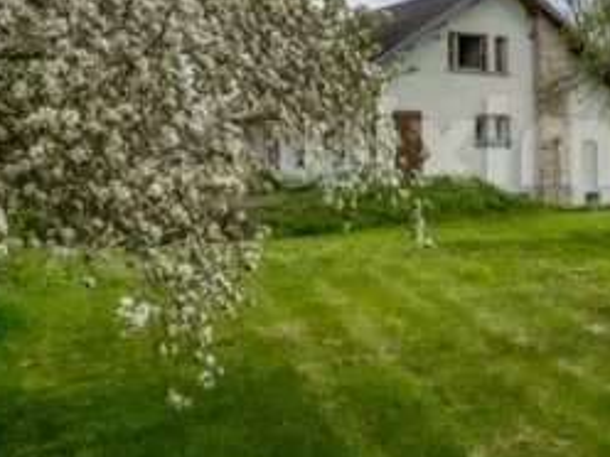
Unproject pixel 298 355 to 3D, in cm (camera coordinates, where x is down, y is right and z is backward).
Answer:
(180, -7, -1637)

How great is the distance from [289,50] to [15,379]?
7.24 m

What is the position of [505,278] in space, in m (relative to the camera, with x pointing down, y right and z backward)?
(1.00, 3.98, -22.21)

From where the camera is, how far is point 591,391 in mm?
13633

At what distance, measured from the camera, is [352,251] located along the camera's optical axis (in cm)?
2771

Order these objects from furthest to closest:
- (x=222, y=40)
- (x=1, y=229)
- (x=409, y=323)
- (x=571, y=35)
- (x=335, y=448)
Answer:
1. (x=571, y=35)
2. (x=409, y=323)
3. (x=335, y=448)
4. (x=222, y=40)
5. (x=1, y=229)

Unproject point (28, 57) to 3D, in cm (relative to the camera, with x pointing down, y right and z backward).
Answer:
(-136, -218, -907)

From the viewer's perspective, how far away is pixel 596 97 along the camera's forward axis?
44602 mm

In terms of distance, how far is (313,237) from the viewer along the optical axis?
110 ft

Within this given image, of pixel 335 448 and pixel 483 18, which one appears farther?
pixel 483 18

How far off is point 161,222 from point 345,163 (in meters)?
3.05

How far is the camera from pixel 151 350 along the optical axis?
1690 centimetres

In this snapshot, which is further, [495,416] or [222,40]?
[495,416]

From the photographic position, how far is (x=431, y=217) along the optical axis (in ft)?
121

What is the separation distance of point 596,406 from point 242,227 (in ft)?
15.7

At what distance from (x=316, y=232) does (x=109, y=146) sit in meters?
26.2

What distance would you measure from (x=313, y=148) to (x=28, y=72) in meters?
3.98

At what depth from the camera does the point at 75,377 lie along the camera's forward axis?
1583cm

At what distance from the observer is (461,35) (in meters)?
45.9

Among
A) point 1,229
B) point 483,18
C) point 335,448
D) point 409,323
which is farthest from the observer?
point 483,18

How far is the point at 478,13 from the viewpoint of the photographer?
45.9 metres

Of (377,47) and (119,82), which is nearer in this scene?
(119,82)

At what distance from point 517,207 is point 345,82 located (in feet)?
96.2
